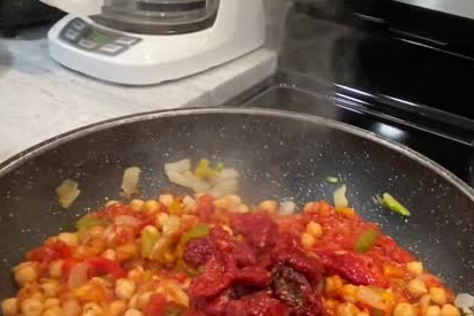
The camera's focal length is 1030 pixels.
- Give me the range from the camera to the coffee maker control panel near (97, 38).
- ~39.9 inches
